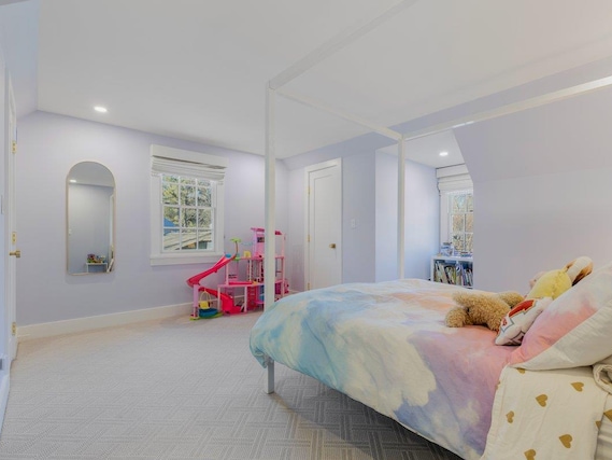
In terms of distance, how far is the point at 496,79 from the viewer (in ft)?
7.99

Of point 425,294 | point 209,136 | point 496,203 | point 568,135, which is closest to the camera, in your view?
point 425,294

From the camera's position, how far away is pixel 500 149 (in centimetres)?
302

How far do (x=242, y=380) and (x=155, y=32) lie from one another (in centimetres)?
244

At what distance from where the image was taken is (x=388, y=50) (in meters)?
2.16

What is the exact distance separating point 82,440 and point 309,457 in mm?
1178

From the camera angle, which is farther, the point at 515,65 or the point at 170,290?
the point at 170,290

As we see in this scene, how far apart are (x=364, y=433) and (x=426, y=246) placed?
12.5 ft

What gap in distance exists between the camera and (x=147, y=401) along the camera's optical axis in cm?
203

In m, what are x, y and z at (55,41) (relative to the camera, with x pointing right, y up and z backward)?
(-1.68, 1.26, -2.18)

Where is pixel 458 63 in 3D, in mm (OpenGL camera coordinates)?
(1121, 1221, -2255)

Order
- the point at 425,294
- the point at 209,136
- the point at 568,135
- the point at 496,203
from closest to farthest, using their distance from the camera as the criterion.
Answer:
the point at 425,294 → the point at 568,135 → the point at 496,203 → the point at 209,136

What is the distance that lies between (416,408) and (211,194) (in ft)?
13.0

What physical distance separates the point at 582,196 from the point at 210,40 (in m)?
3.31

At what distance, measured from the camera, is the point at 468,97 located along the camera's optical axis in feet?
9.08

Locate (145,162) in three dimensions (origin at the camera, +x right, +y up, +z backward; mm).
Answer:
(-1988, 844, -3993)

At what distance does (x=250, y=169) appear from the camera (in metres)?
4.87

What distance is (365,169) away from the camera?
4201 mm

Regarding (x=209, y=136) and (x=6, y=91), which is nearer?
(x=6, y=91)

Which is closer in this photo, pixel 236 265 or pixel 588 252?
pixel 588 252

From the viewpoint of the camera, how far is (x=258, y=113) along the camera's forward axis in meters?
3.36

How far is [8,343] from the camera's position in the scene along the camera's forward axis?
7.70ft

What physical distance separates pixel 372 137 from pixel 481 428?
3.38 m
